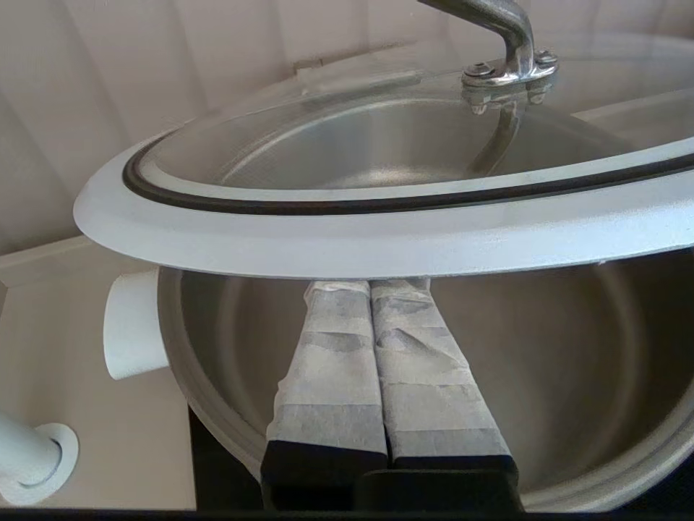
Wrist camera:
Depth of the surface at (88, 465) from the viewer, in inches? 13.1 in.
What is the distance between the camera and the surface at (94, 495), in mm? 320 mm.
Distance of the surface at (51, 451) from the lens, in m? 0.333 m.
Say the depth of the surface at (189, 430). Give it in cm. 34.5 cm.
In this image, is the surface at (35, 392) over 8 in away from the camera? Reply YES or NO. YES.
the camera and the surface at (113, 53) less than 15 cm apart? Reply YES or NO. NO.
